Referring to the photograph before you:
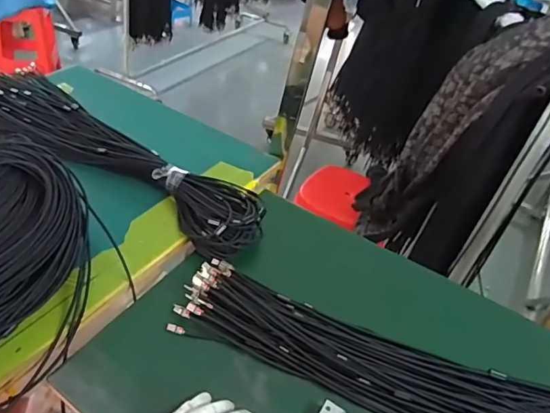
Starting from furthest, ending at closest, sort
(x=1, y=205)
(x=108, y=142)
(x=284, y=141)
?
(x=284, y=141) > (x=108, y=142) > (x=1, y=205)

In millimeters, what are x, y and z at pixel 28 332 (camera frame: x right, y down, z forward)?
(-296, 152, 516)

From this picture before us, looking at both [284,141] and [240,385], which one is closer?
[240,385]

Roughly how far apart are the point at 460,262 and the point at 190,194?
2.151 ft

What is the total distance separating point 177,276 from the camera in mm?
638

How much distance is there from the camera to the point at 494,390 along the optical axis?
2.009ft

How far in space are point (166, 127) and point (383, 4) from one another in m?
0.767

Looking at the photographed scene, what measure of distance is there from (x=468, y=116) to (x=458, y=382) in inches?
22.23

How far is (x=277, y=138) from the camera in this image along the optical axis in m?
0.974

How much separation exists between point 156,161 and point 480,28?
2.910 ft

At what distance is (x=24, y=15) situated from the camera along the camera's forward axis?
7.215ft

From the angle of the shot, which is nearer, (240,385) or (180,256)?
(240,385)

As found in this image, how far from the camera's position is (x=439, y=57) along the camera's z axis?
1.708m

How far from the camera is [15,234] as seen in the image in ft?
1.661

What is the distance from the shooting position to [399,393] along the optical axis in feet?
1.896

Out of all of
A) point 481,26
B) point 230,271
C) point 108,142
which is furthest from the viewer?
point 481,26

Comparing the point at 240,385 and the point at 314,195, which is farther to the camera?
the point at 314,195

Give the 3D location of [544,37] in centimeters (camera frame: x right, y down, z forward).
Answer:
(45.5, -29.5, 90.7)

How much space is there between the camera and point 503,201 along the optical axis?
1004 millimetres

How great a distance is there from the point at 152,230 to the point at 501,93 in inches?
27.22

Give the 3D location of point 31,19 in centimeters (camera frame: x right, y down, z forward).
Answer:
(-126.8, -97.7, 220.6)

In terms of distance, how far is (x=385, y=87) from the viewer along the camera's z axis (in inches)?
74.94

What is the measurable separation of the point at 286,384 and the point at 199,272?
7.02 inches
